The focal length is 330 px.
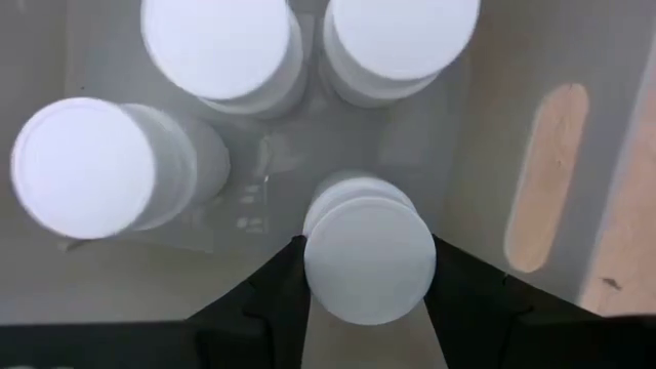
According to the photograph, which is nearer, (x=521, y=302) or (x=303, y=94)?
(x=521, y=302)

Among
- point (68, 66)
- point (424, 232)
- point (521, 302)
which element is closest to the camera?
point (521, 302)

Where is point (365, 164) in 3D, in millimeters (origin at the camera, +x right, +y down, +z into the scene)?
(16, -11, 154)

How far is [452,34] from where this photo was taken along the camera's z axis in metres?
0.076

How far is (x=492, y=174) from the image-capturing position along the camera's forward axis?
0.157 meters

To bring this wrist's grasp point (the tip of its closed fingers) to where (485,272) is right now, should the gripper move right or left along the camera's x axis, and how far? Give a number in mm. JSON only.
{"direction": "right", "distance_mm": 25}

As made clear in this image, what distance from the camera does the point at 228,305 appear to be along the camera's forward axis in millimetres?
63

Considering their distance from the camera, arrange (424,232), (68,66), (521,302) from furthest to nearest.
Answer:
(68,66) > (424,232) > (521,302)

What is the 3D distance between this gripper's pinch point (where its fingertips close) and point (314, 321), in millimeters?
71

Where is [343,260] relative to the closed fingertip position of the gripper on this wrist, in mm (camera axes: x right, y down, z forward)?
(-7, -1, -26)

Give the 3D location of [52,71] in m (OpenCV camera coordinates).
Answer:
(-0.121, -0.051, 0.143)

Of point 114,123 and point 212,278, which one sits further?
point 212,278

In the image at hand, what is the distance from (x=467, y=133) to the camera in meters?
0.153

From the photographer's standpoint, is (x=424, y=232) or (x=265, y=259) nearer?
(x=424, y=232)

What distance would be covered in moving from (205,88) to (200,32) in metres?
0.012

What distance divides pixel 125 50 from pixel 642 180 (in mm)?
248

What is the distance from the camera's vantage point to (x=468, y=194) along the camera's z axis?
158 millimetres

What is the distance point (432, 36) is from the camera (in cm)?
7.6

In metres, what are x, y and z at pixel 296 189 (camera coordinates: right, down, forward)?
(-0.016, 0.001, 0.155)

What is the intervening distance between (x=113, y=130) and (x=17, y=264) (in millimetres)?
133

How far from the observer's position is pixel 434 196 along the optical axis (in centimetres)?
15.8

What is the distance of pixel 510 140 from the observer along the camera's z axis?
6.10 inches

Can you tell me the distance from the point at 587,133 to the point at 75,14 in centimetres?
23.7

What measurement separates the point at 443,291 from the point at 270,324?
0.150 feet

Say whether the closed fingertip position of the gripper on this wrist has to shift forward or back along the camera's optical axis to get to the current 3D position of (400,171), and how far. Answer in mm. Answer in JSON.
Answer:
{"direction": "forward", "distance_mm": 46}

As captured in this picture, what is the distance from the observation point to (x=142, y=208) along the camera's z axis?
0.266 feet

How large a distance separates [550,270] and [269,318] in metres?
0.162
